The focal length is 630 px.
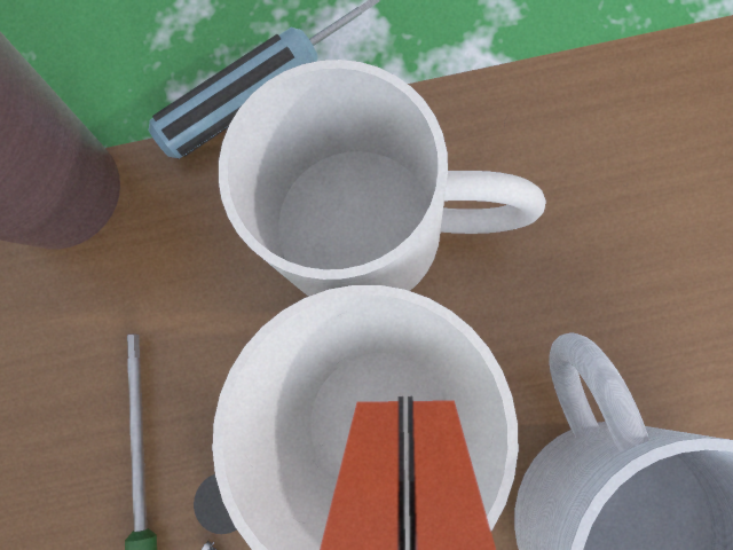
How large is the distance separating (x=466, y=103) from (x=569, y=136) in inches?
1.90

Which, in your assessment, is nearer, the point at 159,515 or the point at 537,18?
the point at 159,515

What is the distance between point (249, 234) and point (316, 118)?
2.56 inches

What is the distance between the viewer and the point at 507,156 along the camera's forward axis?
10.91 inches

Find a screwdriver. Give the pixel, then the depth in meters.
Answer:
[141,529], 0.254 meters

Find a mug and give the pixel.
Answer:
[353,180]

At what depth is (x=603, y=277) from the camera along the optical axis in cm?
26.4

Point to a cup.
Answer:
[318, 391]

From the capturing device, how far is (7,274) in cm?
28.6

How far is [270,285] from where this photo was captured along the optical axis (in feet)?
0.904

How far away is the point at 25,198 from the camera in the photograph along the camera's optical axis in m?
0.226

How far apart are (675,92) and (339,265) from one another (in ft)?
0.553

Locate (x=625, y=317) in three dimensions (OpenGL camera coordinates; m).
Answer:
(0.109, -0.018, -0.260)

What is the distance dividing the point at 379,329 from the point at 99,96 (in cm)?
17.7

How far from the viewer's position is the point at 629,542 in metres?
0.241

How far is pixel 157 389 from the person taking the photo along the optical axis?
0.272 meters

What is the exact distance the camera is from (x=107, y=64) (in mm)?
302

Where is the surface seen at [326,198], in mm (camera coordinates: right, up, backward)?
(-17, 33, -276)
